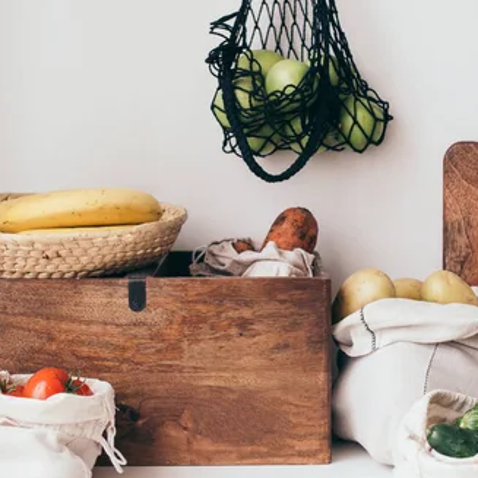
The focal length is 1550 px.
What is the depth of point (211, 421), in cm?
140.1
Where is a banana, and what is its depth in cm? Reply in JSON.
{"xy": [66, 211], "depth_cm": 141.8}
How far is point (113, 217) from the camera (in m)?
1.432
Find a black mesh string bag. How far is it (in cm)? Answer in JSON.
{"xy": [291, 24], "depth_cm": 162.0}
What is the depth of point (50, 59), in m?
1.625
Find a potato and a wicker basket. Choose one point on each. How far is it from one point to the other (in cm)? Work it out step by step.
Potato: at (361, 291), depth ≈ 147.6 cm
Wicker basket: at (54, 246), depth ≈ 138.7 cm
Difference across the image ≈ 28.3 cm
Depth difference = 147.6 − 138.7 = 8.9 cm
Straight-line distance = √(difference across the image² + depth difference²) = √(28.3² + 8.9²) = 29.7 cm
